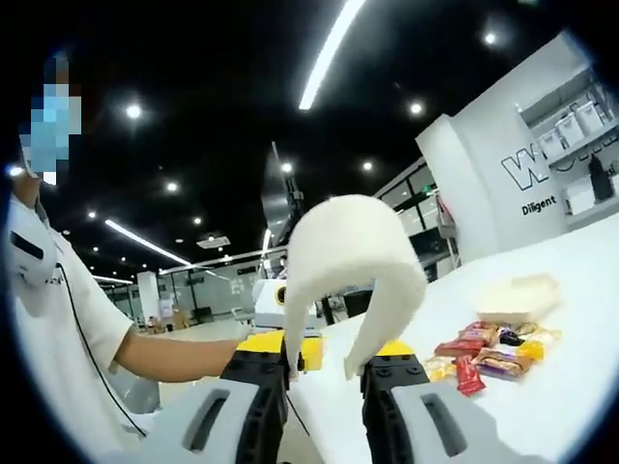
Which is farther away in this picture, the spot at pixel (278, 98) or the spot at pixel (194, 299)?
the spot at pixel (194, 299)
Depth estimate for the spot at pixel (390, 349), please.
~0.08 m
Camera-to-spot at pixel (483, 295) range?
~0.42 m
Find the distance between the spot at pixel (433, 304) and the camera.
~0.53 m
